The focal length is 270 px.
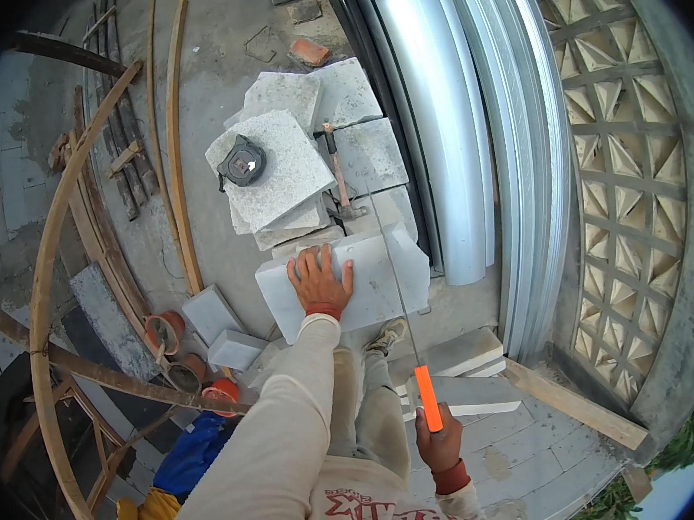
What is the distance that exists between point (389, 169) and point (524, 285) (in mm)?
812

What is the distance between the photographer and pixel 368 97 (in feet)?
2.095

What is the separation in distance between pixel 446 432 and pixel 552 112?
0.995 m

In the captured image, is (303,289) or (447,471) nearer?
(447,471)

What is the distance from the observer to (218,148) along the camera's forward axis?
0.473 metres

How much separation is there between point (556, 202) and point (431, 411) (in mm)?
907

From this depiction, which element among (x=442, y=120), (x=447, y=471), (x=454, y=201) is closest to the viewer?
(x=447, y=471)

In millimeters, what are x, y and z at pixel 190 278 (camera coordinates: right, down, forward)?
(-785, 89, 1173)

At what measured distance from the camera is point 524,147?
688 mm

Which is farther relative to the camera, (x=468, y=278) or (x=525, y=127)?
(x=468, y=278)

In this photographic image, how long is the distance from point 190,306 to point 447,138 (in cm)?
130.1

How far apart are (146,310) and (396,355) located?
1496mm

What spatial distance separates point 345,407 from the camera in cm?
57.7

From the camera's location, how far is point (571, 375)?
1132 mm

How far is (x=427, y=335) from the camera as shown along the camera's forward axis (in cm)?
130.9

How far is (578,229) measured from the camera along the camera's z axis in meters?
0.912

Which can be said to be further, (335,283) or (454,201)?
(454,201)

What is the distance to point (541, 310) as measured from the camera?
42.18 inches

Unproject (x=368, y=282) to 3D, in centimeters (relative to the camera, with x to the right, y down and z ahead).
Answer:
(4.5, 4.8, 57.1)

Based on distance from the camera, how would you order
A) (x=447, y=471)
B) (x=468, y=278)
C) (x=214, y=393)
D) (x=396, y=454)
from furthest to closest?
(x=214, y=393), (x=468, y=278), (x=396, y=454), (x=447, y=471)

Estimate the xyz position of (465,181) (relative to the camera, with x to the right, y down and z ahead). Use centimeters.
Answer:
(36.8, -24.8, 74.9)

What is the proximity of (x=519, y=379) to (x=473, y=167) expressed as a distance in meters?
1.246

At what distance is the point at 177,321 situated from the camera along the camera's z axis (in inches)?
50.33
